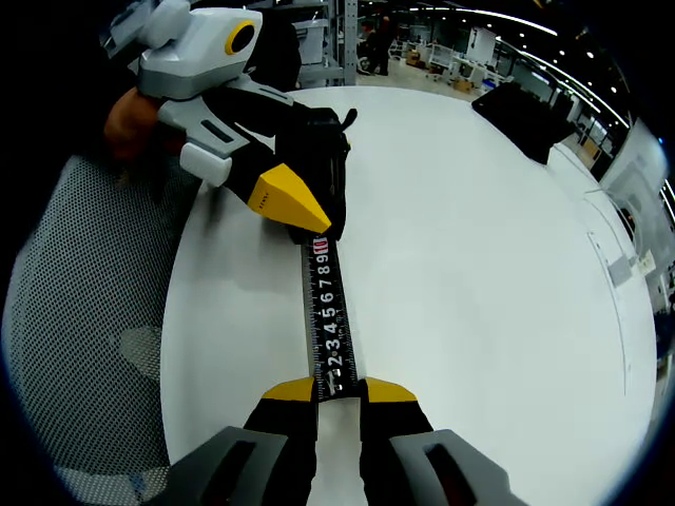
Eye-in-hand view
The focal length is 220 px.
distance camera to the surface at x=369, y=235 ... 17.4 cm
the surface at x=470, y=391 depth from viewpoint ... 11.7 cm
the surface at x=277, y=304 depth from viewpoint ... 14.8 cm
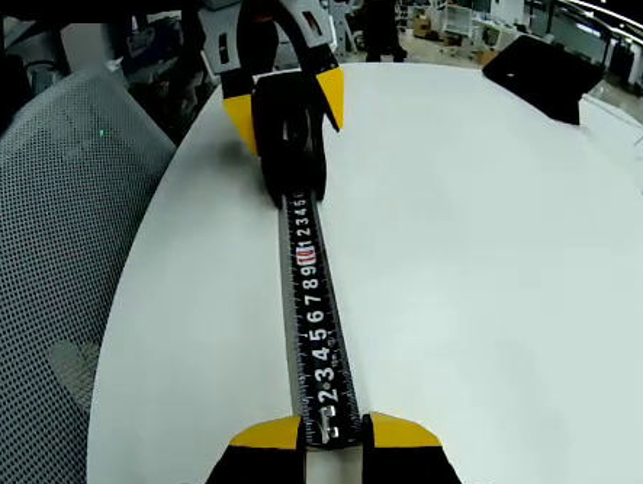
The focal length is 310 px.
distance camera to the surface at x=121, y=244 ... 24.4 cm
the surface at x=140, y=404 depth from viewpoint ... 12.7 cm
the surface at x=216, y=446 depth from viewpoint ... 11.4 cm
